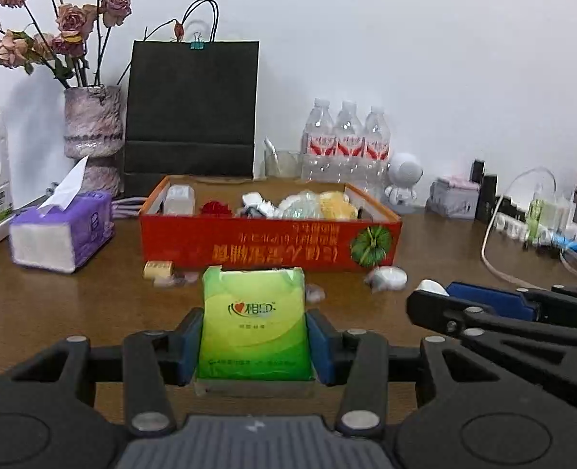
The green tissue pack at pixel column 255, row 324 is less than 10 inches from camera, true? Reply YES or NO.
YES
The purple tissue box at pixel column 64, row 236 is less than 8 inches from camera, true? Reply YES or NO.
NO
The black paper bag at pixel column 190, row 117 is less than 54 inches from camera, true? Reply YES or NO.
YES
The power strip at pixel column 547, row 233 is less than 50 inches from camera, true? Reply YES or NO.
YES
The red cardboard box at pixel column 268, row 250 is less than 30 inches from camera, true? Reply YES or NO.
YES
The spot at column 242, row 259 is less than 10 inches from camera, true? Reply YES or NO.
NO
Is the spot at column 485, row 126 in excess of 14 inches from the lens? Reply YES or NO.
YES
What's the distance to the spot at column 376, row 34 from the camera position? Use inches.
28.3
